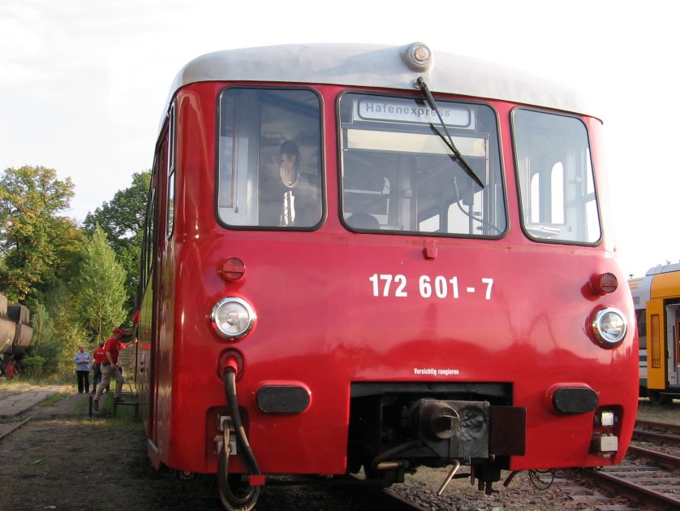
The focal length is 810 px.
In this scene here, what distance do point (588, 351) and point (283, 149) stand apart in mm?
2142

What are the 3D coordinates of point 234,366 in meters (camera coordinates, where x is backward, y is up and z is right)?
(-4.19, -0.58, -0.55)

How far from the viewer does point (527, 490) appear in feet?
25.1

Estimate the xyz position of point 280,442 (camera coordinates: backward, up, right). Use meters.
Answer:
(-4.28, -0.99, -0.32)

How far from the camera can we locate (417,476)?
26.1 feet

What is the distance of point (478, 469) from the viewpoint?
496cm

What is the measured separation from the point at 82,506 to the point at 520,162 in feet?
15.3

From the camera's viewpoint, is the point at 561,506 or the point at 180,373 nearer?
the point at 180,373

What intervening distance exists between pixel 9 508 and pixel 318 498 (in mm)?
2577

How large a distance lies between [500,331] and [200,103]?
2184mm

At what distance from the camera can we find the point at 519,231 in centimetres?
491

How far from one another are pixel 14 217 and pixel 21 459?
45859 mm

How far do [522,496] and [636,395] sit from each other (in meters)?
2.79

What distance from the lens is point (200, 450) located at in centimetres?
432

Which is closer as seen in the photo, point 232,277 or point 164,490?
point 232,277

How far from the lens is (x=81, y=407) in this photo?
59.2ft

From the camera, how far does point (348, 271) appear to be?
4491 mm

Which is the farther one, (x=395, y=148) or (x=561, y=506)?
(x=561, y=506)

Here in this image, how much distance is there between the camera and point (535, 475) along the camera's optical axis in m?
5.45

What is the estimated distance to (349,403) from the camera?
436cm

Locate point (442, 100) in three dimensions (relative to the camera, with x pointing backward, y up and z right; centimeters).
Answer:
(-493, 95, 63)
